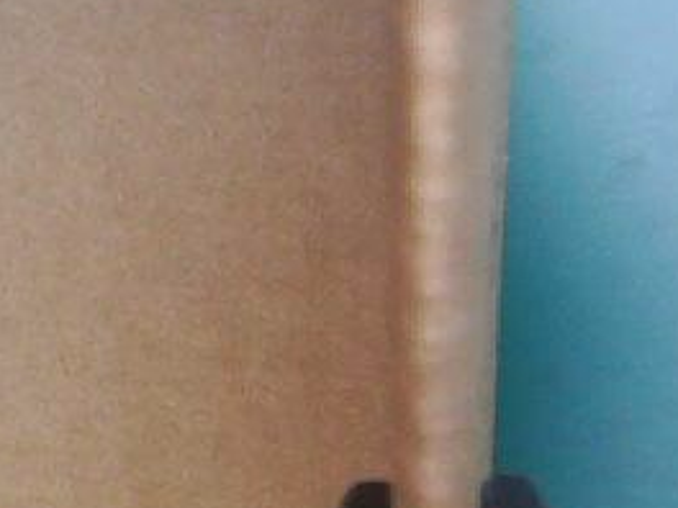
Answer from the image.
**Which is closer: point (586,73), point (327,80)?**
Point (327,80)

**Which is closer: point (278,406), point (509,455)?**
Point (278,406)

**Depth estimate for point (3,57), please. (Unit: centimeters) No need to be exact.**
17 cm

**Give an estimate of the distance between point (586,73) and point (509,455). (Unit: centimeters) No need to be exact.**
8 cm

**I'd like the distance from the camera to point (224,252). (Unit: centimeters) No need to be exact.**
18 cm

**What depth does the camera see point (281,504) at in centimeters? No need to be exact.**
19 cm

